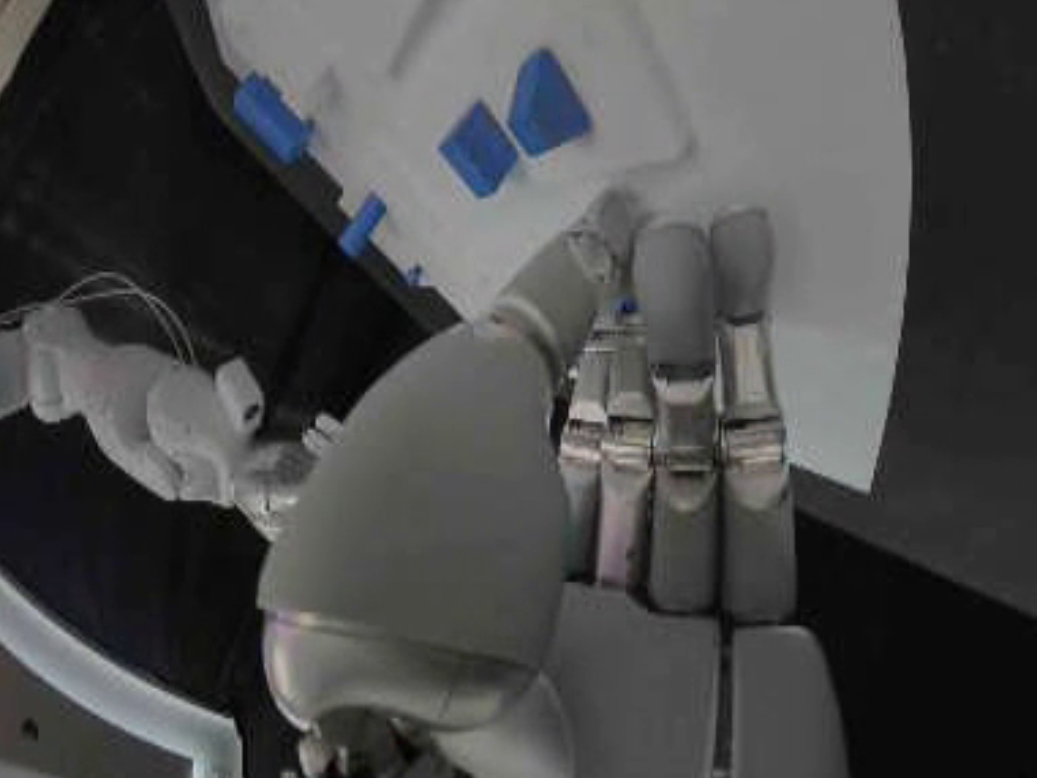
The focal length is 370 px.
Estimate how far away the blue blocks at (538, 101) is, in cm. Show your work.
Real size ~ 2.0 cm
Opposite edges: (520, 67), (562, 146)
Apparent size = sqrt((562 - 520)**2 + (146 - 67)**2) = 89 px
Depth = focal length * real size / apparent size = 370 * 2.0 / 89 = 8.3 cm
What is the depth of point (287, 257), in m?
0.899
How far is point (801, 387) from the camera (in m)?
0.127
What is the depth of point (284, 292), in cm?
92.0
